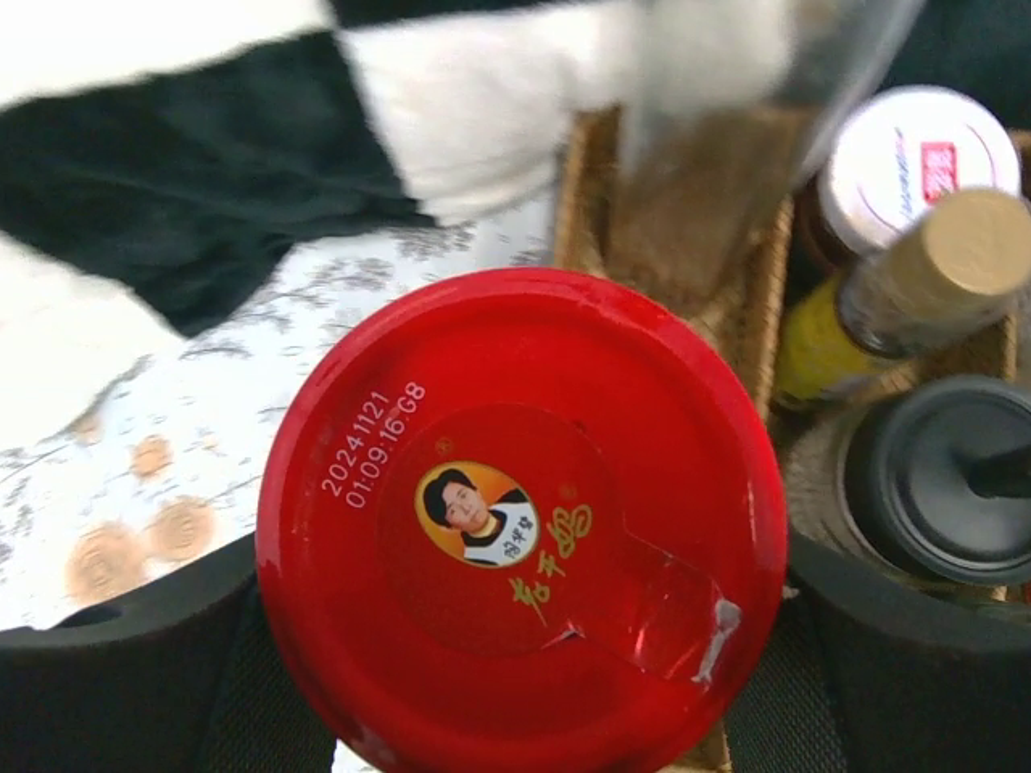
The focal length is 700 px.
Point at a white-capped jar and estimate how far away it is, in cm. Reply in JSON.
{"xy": [915, 152], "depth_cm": 22.8}
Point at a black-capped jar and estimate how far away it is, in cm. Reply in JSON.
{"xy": [970, 475], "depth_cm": 19.5}
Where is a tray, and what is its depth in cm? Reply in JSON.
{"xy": [585, 176], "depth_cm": 27.8}
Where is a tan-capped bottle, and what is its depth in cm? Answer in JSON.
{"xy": [954, 256], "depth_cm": 16.6}
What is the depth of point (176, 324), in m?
0.320
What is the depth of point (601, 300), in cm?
8.7
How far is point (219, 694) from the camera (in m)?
0.075
